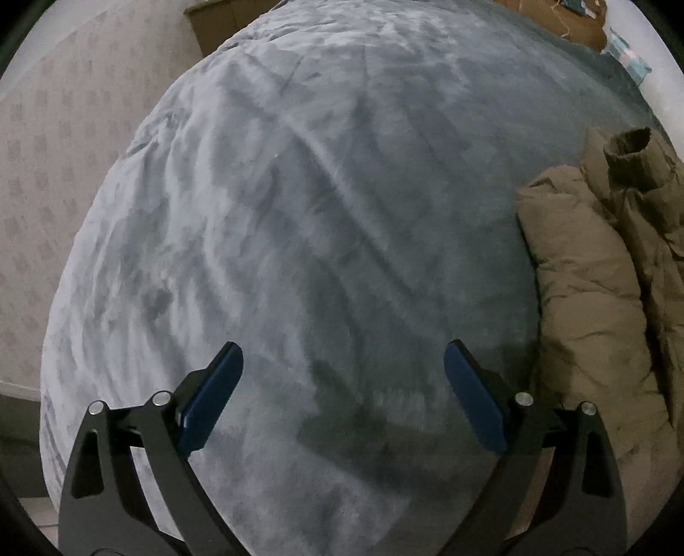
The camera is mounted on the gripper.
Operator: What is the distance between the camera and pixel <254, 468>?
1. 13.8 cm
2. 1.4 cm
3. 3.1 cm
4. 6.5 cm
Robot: 1
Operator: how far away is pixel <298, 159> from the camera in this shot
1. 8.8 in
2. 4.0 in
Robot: 1
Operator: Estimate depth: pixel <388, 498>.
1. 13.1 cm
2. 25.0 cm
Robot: 1
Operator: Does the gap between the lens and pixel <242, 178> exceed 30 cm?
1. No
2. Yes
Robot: 1
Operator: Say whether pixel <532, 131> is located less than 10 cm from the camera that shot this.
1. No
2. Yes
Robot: 1
